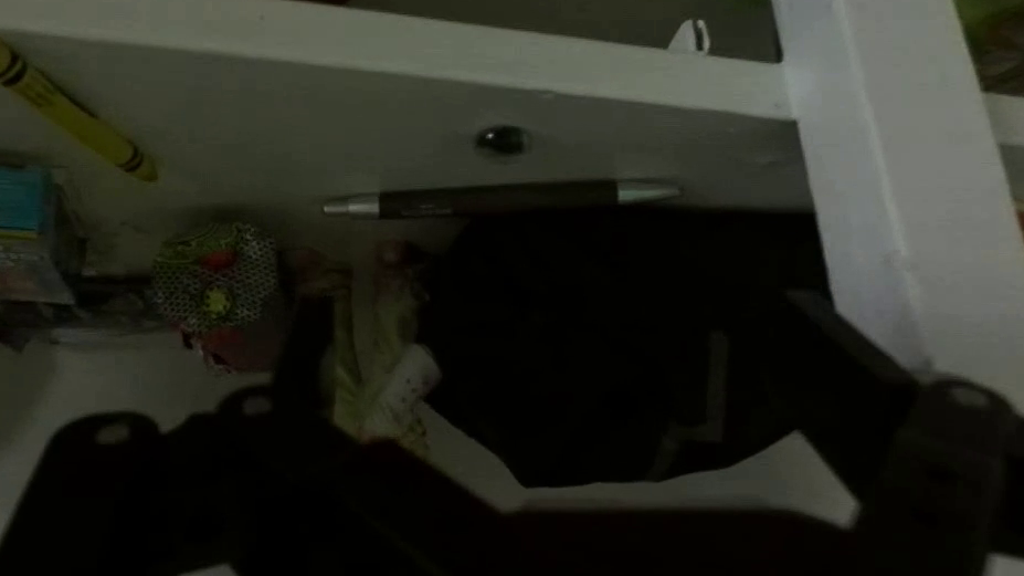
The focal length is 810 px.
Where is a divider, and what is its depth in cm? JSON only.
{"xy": [865, 106], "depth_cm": 23.3}
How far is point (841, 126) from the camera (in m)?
0.241
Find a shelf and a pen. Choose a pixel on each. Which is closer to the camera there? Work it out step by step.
Shelf: pixel (310, 112), depth ≈ 25.4 cm
Pen: pixel (503, 200), depth ≈ 30.6 cm
Depths: 25.4 < 30.6
Answer: shelf
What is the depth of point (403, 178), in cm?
30.3
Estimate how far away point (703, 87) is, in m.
0.257
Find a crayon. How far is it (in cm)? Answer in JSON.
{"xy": [63, 107], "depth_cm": 23.7}
